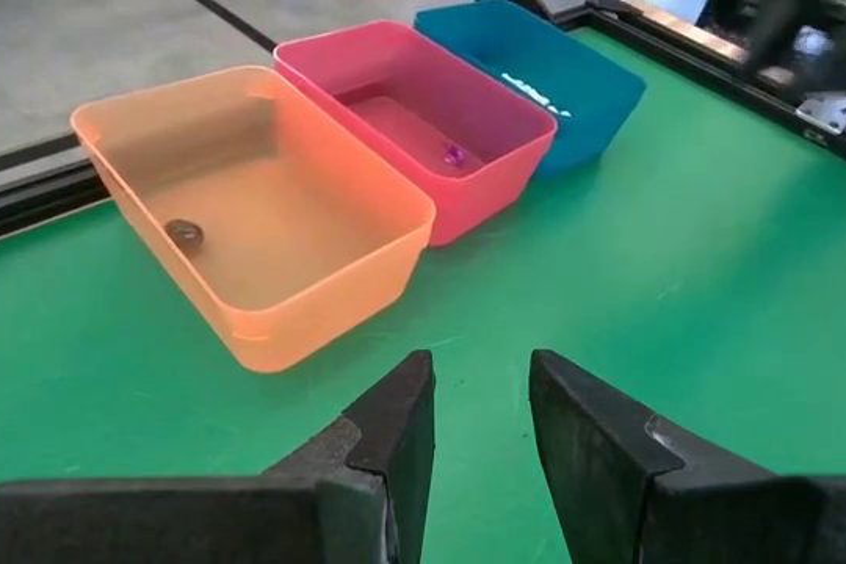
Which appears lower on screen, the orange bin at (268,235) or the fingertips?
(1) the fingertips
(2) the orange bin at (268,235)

1

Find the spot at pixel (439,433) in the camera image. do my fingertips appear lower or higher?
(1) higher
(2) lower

1

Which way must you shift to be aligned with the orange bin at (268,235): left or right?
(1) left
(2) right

1

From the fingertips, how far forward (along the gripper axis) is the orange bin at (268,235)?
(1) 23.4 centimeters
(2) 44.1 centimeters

1

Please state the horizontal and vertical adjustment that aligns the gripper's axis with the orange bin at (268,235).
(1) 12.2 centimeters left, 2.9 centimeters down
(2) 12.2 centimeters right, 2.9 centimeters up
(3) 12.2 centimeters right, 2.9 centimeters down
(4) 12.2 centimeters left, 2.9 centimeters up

1

